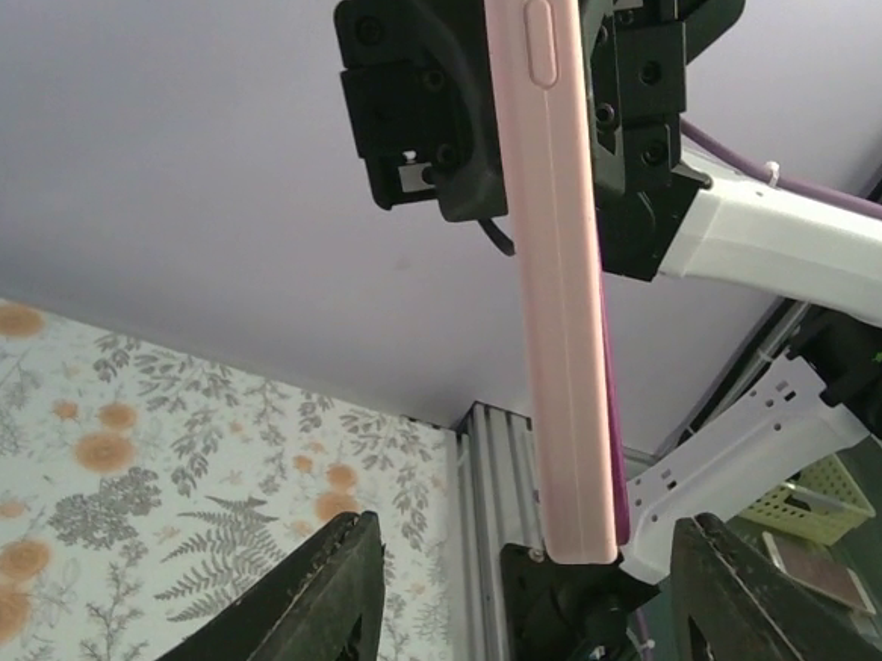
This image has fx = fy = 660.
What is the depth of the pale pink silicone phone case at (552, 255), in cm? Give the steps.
Physical size ≈ 1.2 cm
Opposite edges: (518, 259), (596, 250)
Apparent size = sqrt((596 - 518)^2 + (259 - 250)^2) = 79 px
Depth = focal length * physical size / apparent size = 660 * 1.2 / 79 = 10.0 cm
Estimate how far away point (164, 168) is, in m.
0.621
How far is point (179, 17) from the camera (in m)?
0.558
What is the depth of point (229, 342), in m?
0.707
